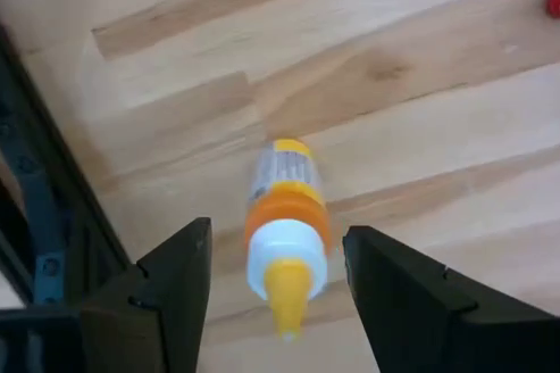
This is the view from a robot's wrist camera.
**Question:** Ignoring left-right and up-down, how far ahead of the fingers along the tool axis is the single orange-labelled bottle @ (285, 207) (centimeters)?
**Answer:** roughly 1.9 centimeters

